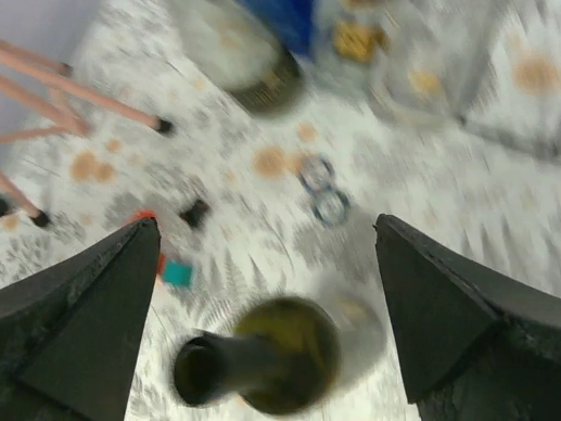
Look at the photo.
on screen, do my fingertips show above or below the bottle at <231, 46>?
below
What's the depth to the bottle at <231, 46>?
0.412 m
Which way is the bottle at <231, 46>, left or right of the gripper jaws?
left
